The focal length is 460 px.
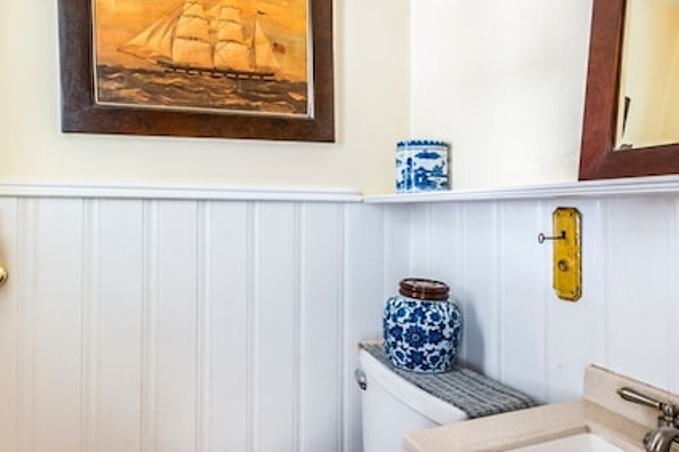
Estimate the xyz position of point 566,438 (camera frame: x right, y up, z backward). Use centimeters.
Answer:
(37, -35, -77)

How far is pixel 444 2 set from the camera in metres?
1.29

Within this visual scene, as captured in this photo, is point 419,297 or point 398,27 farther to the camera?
point 398,27

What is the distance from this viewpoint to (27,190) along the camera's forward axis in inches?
42.6

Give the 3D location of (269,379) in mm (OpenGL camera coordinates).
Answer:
(-194, -424, -1291)

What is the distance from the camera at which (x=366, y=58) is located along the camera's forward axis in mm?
1396

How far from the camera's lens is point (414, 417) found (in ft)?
3.28

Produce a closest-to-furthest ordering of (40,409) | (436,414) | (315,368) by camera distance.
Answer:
(436,414) → (40,409) → (315,368)

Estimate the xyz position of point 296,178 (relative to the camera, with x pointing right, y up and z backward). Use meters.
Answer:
(-0.12, 0.14, -1.32)

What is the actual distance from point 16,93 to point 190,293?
0.63m

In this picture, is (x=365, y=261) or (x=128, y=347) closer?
(x=128, y=347)

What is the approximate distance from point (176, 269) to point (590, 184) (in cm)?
96

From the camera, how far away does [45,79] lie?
1.10 m

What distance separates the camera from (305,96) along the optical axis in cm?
131

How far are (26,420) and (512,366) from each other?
1.14m

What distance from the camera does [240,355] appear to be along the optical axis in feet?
4.14

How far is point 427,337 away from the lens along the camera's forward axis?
3.59 ft

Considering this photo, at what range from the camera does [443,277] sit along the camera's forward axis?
4.24 ft

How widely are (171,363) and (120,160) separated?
535mm

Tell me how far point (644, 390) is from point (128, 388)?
3.68 feet

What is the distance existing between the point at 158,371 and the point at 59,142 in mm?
617

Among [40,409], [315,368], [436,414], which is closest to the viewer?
[436,414]
